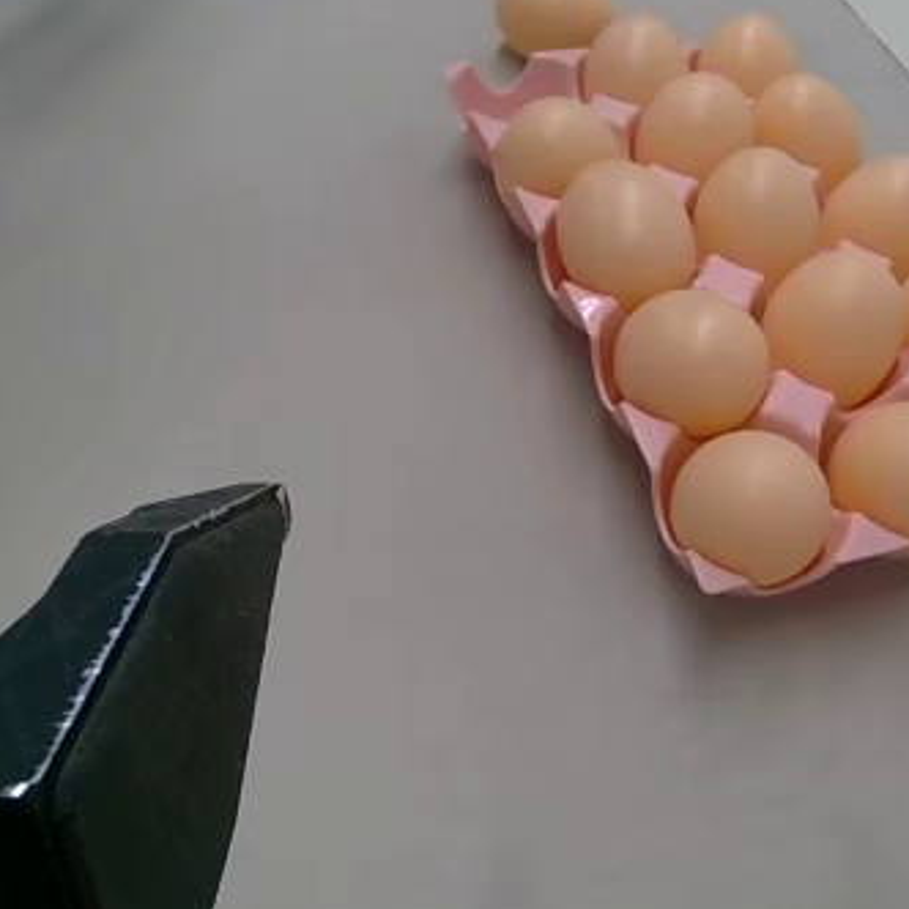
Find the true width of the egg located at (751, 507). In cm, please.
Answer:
Approximately 3.8 centimeters.
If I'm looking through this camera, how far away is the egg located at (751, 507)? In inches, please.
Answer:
Approximately 10.0 inches.
